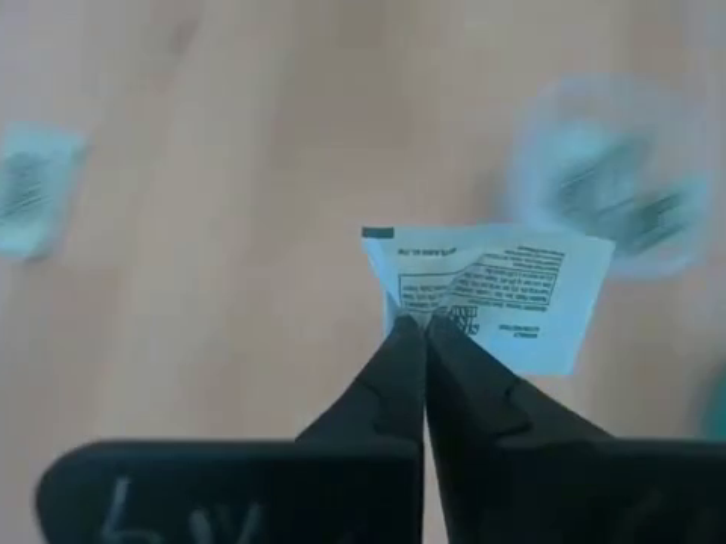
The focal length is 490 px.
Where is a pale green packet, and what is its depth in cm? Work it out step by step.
Pixel: (29, 176)
Edge pixels: (8, 254), (43, 128)
Size in pixels = sqrt((43 - 8)^2 + (254 - 128)^2) = 131 px
Physical size ≈ 5.8 cm
Distance = focal length * physical size / size in pixels = 490 * 5.8 / 131 = 21.7 cm
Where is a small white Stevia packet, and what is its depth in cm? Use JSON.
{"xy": [439, 257], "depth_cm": 10.7}
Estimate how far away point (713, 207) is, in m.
0.278
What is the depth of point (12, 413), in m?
0.198
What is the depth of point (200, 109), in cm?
23.5
